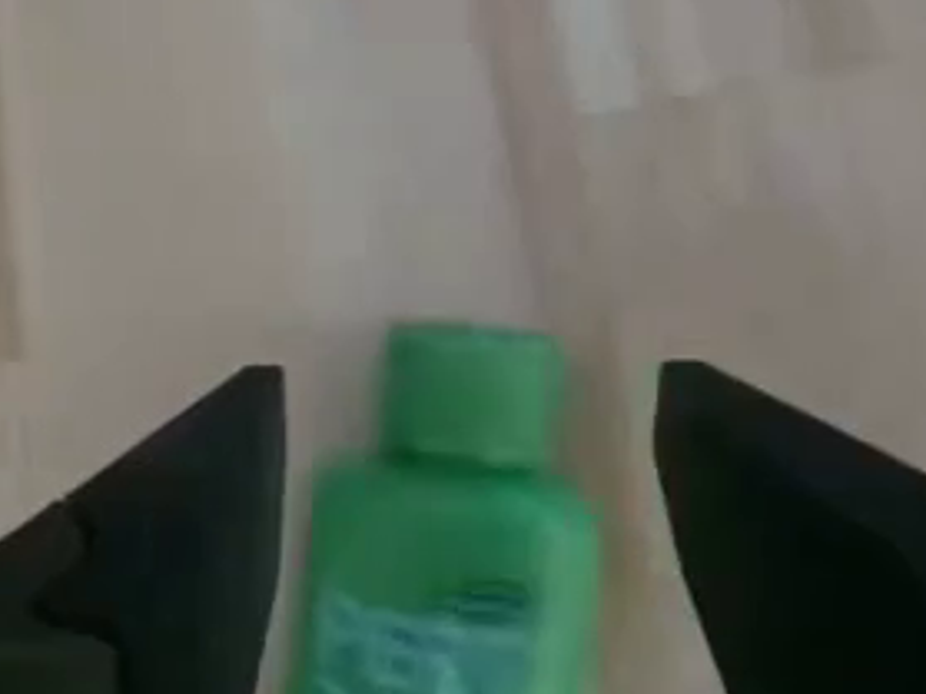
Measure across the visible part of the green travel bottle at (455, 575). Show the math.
True size ≈ 3.5 cm
Edges: (306, 561), (596, 590)
Size in the image = √((596 − 306)² + (590 − 561)²) = 291 px
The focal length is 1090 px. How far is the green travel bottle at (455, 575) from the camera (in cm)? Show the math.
Depth = focal length × true size ÷ size in the image = 1090 × 3.5 ÷ 291 = 13.1 cm
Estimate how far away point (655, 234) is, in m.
0.146
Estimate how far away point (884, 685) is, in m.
0.068
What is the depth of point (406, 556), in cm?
12.8
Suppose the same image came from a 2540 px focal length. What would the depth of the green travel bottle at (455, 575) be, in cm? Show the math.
Depth = focal length × true size ÷ size in the image = 2540 × 3.5 ÷ 291 = 30.5 cm
